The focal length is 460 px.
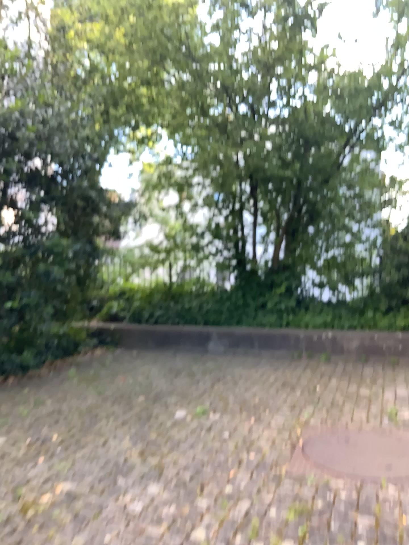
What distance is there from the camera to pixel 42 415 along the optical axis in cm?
366

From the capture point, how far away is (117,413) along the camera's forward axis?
3.72 meters

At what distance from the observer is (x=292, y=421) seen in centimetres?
356

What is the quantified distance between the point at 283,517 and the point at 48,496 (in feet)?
4.05

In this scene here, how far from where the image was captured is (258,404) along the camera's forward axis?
3.94 m

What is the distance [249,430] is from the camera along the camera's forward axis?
3.39 m

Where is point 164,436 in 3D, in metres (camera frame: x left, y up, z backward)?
(0.28, -1.21, -3.26)

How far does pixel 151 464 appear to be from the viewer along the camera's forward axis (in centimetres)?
283

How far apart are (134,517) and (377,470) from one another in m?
1.45

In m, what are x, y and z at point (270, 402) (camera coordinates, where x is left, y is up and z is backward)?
(-0.58, -1.19, -3.99)

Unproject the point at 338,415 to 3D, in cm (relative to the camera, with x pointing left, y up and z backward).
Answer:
(-109, -120, -369)

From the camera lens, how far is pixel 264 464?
283 cm

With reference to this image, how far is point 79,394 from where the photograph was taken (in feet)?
13.8

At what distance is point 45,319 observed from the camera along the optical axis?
14.9ft

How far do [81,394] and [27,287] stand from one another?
120 cm
